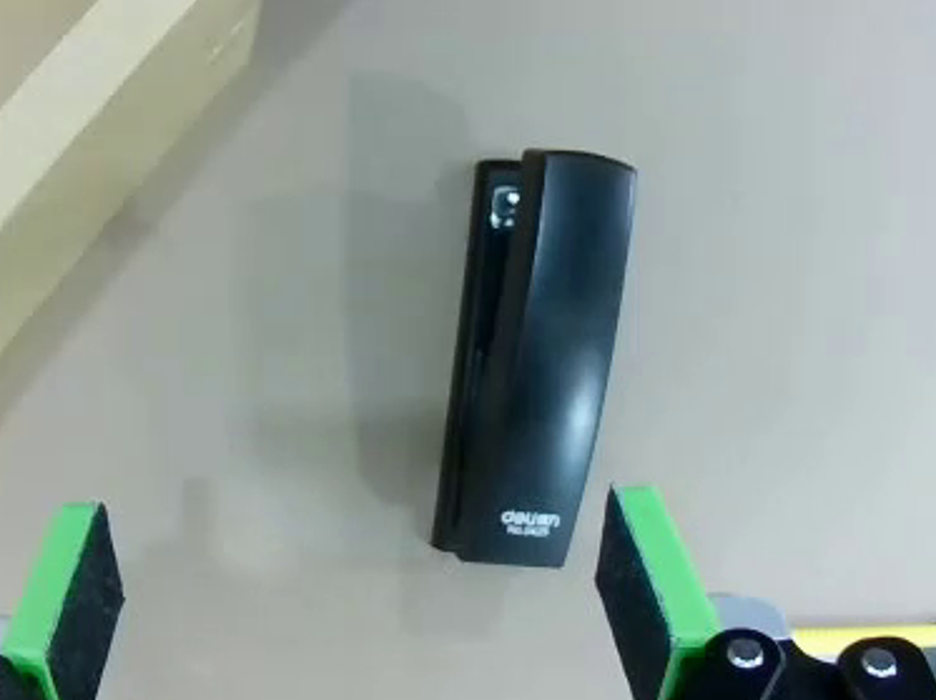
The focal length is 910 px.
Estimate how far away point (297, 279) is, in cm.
26.6
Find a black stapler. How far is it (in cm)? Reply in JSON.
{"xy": [540, 362], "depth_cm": 22.7}
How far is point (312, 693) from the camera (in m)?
0.247
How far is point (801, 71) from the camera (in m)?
0.305
